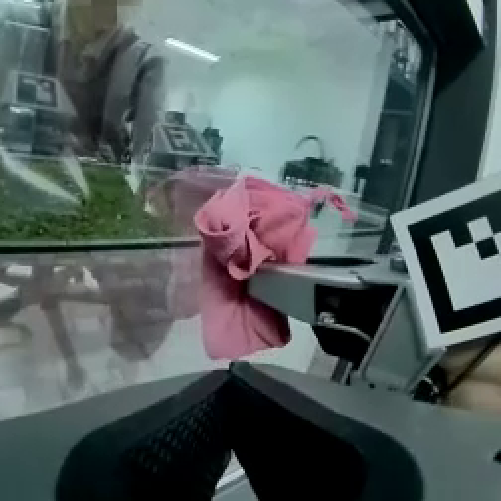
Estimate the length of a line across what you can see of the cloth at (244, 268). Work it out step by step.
Real size: about 12.9 cm
Edges: (204, 345), (286, 190)
Size in the image = sqrt((286 - 204)^2 + (345 - 190)^2) = 175 px
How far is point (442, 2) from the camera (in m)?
0.29
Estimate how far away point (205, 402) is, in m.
0.08
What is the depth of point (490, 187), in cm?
10.1
